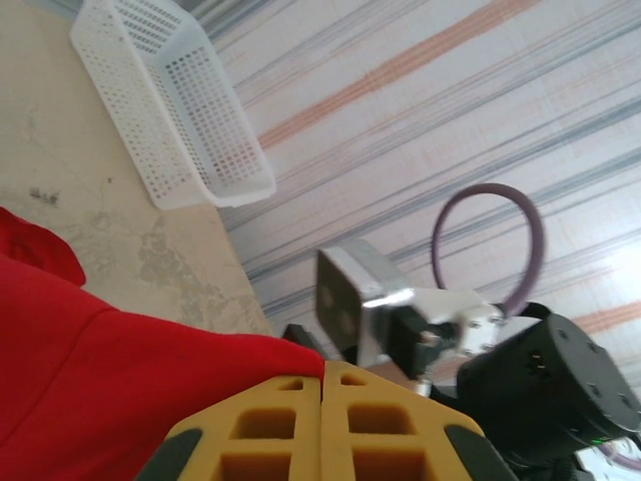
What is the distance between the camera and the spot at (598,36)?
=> 22.9 inches
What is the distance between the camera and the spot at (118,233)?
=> 18.8 inches
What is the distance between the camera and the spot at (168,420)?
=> 3.8 inches
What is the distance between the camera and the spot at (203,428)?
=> 2.5 inches
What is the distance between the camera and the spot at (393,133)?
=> 26.8 inches
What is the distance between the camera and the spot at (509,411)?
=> 7.0 inches
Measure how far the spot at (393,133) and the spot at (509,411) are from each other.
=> 22.4 inches
